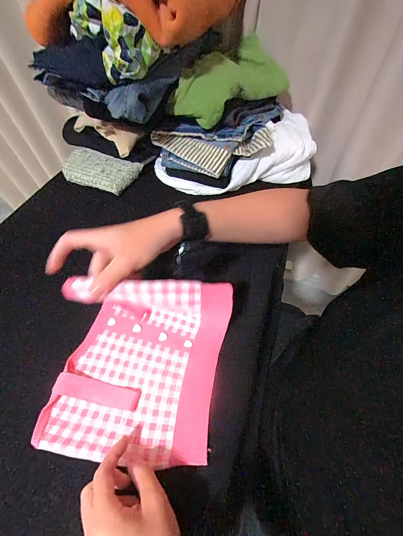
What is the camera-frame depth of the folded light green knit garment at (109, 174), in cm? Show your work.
Opposite edges: (64, 162), (136, 179)
Physical size across the view ≈ 18.4 cm
Apparent size = √((136 - 64)² + (179 - 162)²) = 74 px
Focal length ≈ 240 px
Distance from the camera = focal length × physical size / apparent size = 240 × 18.4 / 74 = 59.7 cm
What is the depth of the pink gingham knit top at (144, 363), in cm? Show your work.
Opposite edges: (37, 419), (209, 417)
Physical size across the view ≈ 21.7 cm
Apparent size = √((209 - 37)² + (419 - 417)²) = 172 px
Distance from the camera = focal length × physical size / apparent size = 240 × 21.7 / 172 = 30.3 cm
